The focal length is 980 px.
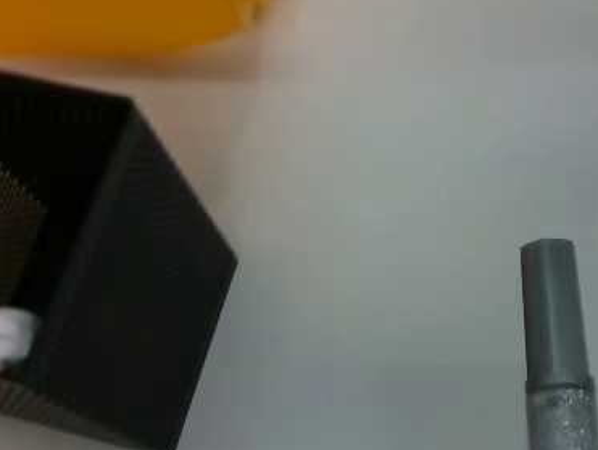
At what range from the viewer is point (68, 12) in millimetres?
348

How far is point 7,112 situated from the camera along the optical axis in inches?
10.49

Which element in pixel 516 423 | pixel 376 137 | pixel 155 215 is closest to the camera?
pixel 155 215

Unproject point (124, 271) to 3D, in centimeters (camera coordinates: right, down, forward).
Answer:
(-4.4, 1.2, 25.1)

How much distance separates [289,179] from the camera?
34.8 cm

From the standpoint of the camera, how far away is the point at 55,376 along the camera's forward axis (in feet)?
0.743

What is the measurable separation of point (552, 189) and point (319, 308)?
0.288 feet

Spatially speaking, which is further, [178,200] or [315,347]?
[315,347]

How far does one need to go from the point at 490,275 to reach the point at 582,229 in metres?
0.034

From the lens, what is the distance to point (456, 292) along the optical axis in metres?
0.320

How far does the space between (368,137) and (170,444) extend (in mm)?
126

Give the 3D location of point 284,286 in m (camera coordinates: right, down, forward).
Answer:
(-0.005, 0.021, 0.332)

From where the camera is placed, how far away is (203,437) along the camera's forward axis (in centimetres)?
31.6

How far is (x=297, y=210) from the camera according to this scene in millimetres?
342

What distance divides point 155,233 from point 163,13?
0.356ft

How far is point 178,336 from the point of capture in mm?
297

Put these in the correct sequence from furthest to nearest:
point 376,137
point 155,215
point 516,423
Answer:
1. point 376,137
2. point 516,423
3. point 155,215

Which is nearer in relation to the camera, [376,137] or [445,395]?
[445,395]

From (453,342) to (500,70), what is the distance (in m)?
0.102

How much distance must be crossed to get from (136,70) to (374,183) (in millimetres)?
104

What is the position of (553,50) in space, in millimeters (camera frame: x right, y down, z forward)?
(90, -62, 349)

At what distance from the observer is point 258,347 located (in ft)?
1.067

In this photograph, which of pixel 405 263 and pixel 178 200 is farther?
pixel 405 263
